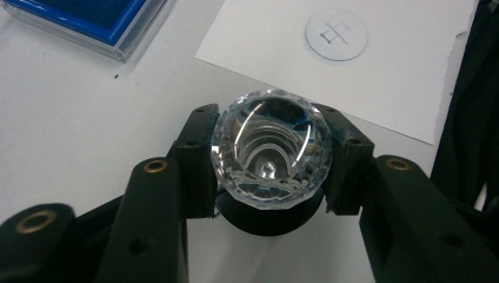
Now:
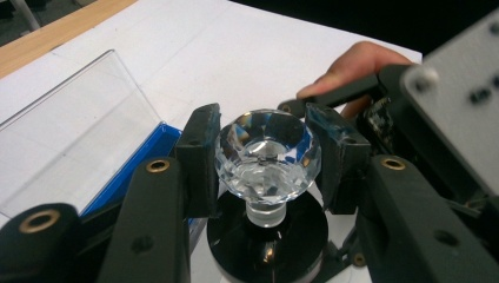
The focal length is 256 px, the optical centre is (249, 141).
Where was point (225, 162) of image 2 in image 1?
moved
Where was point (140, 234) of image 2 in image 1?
on the gripper
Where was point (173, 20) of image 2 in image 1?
out of view
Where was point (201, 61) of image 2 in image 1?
out of view
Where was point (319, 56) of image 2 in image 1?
out of view
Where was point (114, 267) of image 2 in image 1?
on the gripper
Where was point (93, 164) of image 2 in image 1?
out of view
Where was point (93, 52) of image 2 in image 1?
out of view
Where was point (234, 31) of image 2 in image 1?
out of view
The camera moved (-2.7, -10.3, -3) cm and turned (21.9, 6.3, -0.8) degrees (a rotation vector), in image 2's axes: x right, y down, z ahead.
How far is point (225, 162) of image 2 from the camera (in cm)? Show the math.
Same point in image 1: it moved, so can't triangulate
Depth by eye ≈ 9.0 cm
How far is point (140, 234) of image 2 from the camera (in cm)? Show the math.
Same point in image 1: it moves with the camera, so can't triangulate
Depth by eye ≈ 5.4 cm
